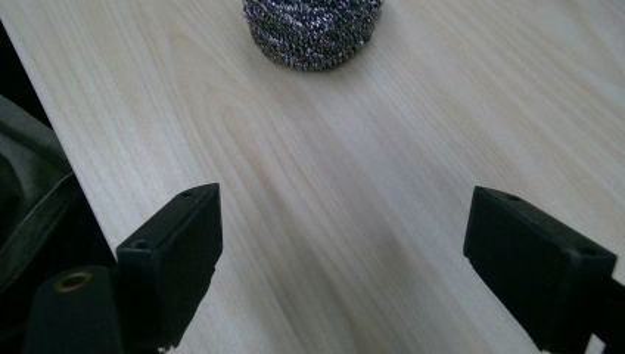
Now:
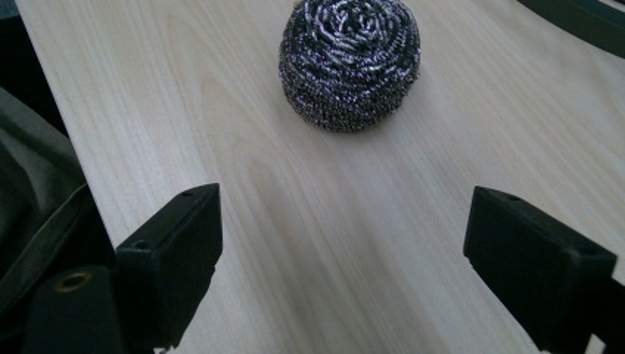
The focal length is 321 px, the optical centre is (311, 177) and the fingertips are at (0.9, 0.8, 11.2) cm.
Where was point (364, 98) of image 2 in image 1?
[328, 22]
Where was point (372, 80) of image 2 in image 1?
[333, 2]
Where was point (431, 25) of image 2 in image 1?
out of view
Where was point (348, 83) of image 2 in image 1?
[309, 6]
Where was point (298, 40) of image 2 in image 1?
out of view
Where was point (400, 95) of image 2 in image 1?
[364, 19]
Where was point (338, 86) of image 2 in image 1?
[299, 10]
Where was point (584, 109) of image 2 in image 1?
[558, 33]
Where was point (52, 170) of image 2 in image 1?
[37, 160]
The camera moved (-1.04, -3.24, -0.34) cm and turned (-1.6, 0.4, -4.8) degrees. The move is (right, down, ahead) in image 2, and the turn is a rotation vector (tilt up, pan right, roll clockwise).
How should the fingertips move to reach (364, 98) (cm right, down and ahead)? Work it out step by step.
In image 1: (328, 22)
Lens distortion: small
Corrected for the turn = (328, 22) rotated by (1.6, -0.4, 4.8) degrees = (339, 13)
Shift in y = 13 - 98 = -85 px
Pixels from centre = 13 - 177 = -164 px
Depth = (focal length · move down - pixels from centre · move ahead) / shift = (321 · (-3.24) - (-164) · (-0.34)) / (-85) = (-1040.04 - 55.76) / (-85) = -1095.8 / (-85) = 12.9 cm
Right of the camera = (x - centre x) · depth / focal length = (364 - 311) · 12.9 / 321 = 2.1 cm
Down from the camera = (y - centre y) · depth / focal length = (98 - 177) · 12.9 / 321 = -3.2 cm
Offset = (right, down, depth) - fingertips = (2.1, -3.2, 12.9) - (0.9, 0.8, 11.2) = (1.2, -4.0, 1.7) cm
If I closed now, would that point be between the fingertips? no
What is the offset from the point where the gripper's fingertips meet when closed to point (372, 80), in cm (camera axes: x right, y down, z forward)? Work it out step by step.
In image 1: (333, 2)
Lens distortion: small
Corrected for the turn = (333, 2) rotated by (1.6, -0.4, 4.8) degrees = (346, -7)
Shift in y = -7 - 80 = -87 px
Pixels from centre = -7 - 177 = -184 px
Depth = (focal length · move down - pixels from centre · move ahead) / shift = (321 · (-3.24) - (-184) · (-0.34)) / (-87) = (-1040.04 - 62.56) / (-87) = -1102.6 / (-87) = 12.7 cm
Right of the camera = (x - centre x) · depth / focal length = (372 - 311) · 12.7 / 321 = 2.4 cm
Down from the camera = (y - centre y) · depth / focal length = (80 - 177) · 12.7 / 321 = -3.8 cm
Offset = (right, down, depth) - fingertips = (2.4, -3.8, 12.7) - (0.9, 0.8, 11.2) = (1.5, -4.6, 1.5) cm
If I closed now, would that point be between the fingertips? no
